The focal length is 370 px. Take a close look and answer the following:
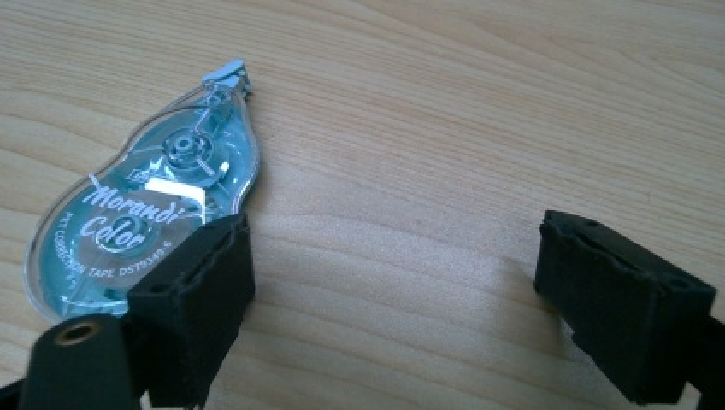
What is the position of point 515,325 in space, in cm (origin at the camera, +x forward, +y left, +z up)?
(9.8, -4.1, -3.2)

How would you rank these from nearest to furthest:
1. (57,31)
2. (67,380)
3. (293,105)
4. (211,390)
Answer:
(67,380) < (211,390) < (293,105) < (57,31)

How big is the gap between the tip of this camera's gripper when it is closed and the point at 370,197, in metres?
0.01

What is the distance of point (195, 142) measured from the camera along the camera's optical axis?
4.26 inches

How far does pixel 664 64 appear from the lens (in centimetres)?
14.5

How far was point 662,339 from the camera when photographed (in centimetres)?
6.0

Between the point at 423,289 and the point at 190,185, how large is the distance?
72 mm

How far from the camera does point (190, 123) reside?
0.11 m

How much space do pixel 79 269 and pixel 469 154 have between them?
11.8 cm

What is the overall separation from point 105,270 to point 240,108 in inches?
2.33

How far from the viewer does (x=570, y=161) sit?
0.12 m

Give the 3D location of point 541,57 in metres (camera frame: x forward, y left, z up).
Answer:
(0.147, -0.072, 0.060)

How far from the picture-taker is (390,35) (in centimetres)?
15.4

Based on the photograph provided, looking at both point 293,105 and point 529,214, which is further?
point 293,105

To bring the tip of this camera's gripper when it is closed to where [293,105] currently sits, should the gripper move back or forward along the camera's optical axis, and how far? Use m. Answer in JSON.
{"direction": "forward", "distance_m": 0.023}

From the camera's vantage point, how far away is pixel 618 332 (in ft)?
0.22

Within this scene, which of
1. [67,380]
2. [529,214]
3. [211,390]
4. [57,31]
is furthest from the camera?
[57,31]

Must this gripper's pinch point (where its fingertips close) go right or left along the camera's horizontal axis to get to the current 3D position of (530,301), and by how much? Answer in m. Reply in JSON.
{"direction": "right", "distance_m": 0.038}

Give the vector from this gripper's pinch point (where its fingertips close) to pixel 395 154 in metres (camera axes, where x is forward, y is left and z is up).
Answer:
(0.012, -0.003, 0.026)

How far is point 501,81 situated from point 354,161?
0.07 m

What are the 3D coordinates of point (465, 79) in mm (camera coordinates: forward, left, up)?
(142, -40, 48)

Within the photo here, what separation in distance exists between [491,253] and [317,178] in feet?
0.19

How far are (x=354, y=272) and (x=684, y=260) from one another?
0.313ft

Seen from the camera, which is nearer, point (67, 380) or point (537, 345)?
point (67, 380)

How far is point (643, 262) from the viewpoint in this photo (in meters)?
0.07

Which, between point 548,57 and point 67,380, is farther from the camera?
point 548,57

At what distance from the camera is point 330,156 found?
0.12 m
